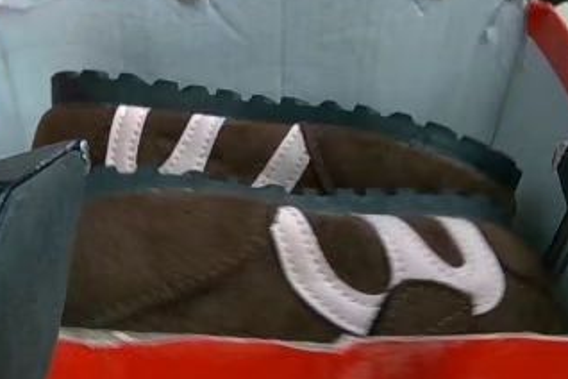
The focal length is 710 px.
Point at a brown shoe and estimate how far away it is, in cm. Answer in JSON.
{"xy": [320, 158], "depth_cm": 22.2}
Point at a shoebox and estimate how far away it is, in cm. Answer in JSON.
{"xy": [418, 22], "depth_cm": 24.6}
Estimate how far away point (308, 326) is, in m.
0.175
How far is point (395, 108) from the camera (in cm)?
26.1
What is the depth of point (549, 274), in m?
0.197
